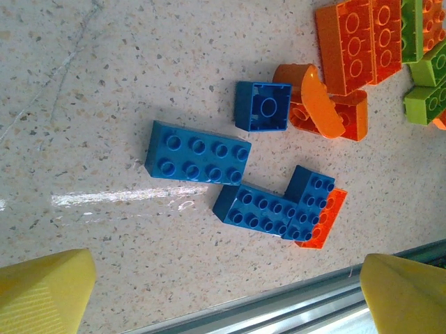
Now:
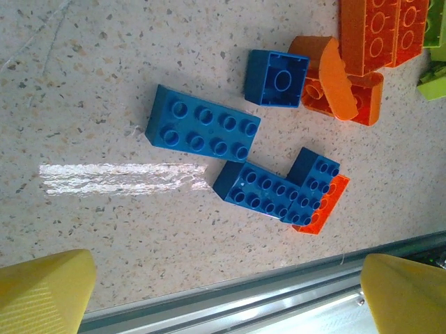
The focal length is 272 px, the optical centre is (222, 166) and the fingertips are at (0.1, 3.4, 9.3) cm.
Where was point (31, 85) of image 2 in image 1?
[40, 132]
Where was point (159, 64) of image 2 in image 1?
[153, 102]
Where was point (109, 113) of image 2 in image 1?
[111, 150]
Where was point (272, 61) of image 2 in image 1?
[257, 90]
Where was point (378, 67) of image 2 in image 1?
[360, 86]
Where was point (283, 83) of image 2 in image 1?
[269, 110]
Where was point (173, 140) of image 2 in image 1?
[169, 170]
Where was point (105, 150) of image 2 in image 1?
[109, 184]
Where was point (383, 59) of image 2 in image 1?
[364, 78]
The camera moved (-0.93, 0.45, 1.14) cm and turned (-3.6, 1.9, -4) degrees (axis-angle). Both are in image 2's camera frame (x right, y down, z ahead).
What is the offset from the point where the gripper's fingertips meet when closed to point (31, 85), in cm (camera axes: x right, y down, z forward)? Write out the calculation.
Same point in image 1: (40, 132)
Lens distortion: small
Corrected for the turn = (40, 132) rotated by (3.6, -1.9, 4) degrees = (28, 100)
Shift in y = 100 − 85 = 15 px
Pixels from centre = 100 − 166 = -66 px
Depth = (focal length × move down − pixels from centre × move ahead) ÷ shift = (272 × 0.45 − (-66) × 1.14) ÷ 15 = (122.4 − (-75.24)) ÷ 15 = 197.64 ÷ 15 = 13.2 cm
Right of the camera ≈ -9.5 cm
Down from the camera ≈ -4.0 cm
From the fingertips = (right, down, depth) − fingertips = (-9.5, -4.0, 13.2) − (0.1, 3.4, 9.3) = (-9.6, -7.4, 3.9) cm
Between the fingers? no
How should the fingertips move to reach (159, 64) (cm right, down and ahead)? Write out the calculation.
Same point in image 1: (153, 102)
Lens distortion: small
Corrected for the turn = (153, 102) rotated by (3.6, -1.9, 4) degrees = (147, 78)
Shift in y = 78 − 64 = 14 px
Pixels from centre = 78 − 166 = -88 px
Depth = (focal length × move down − pixels from centre × move ahead) ÷ shift = (272 × 0.45 − (-88) × 1.14) ÷ 14 = (122.4 − (-100.32)) ÷ 14 = 222.72 ÷ 14 = 15.9 cm
Right of the camera = (x − centre x) × depth ÷ focal length = (159 − 222) × 15.9 ÷ 272 = -3.7 cm
Down from the camera = (y − centre y) × depth ÷ focal length = (64 − 166) × 15.9 ÷ 272 = -6.0 cm
From the fingertips = (right, down, depth) − fingertips = (-3.7, -6.0, 15.9) − (0.1, 3.4, 9.3) = (-3.8, -9.4, 6.6) cm
Between the fingers? no
